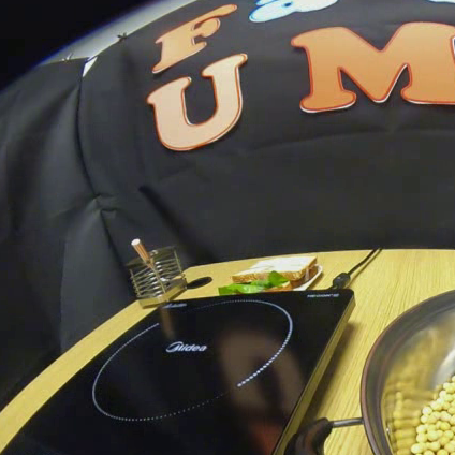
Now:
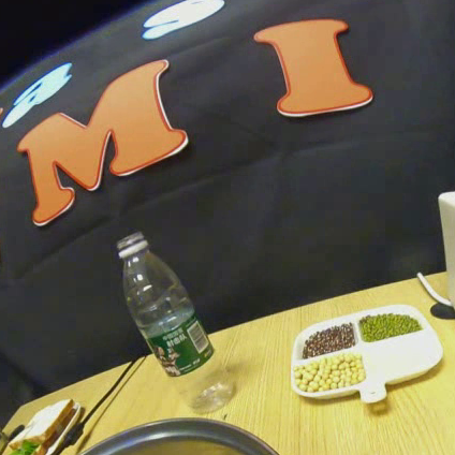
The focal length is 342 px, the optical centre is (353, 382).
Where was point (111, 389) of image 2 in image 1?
[360, 261]
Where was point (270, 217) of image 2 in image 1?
out of view
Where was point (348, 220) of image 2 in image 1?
out of view
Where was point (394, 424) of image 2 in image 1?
out of view
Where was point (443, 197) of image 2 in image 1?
out of view
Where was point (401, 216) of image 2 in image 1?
out of view
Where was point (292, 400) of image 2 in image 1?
out of view
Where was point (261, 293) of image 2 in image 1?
out of view
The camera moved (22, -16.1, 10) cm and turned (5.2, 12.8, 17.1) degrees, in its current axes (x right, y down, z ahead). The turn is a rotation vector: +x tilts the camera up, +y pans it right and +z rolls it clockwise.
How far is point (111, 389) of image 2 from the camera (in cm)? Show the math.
Match in image 1: (360, 261)
Lens distortion: too large to triangulate
Estimated depth: about 44.3 cm
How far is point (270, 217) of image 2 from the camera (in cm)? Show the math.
Match in image 1: out of view, so can't triangulate
Estimated depth: about 47.7 cm
